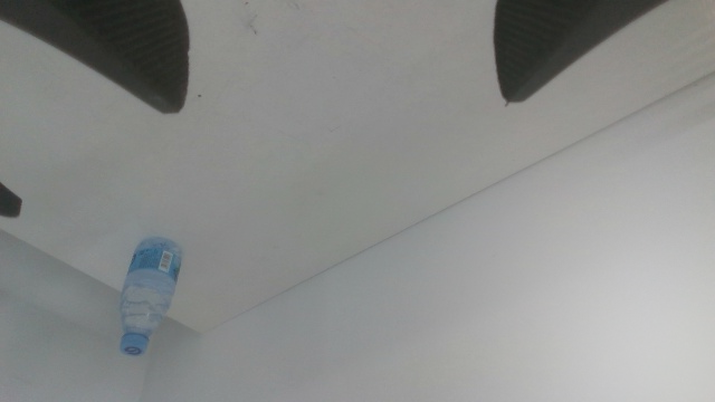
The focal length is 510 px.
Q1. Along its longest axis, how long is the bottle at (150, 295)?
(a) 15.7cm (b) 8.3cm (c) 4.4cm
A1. a

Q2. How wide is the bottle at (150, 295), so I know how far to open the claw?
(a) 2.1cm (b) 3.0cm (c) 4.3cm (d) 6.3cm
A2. d

